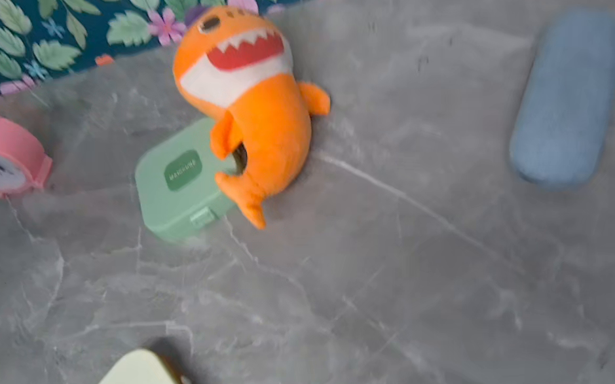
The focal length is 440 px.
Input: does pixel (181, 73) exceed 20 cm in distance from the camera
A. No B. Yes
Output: B.
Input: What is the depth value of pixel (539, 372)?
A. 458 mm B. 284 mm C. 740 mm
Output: B.
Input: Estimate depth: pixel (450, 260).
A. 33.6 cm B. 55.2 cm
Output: A.
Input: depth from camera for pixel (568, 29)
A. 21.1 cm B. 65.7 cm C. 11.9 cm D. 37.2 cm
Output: D.
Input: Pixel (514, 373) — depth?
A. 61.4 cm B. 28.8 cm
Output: B.
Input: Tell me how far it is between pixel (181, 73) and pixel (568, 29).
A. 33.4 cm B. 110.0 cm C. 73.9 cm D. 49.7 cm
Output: A.
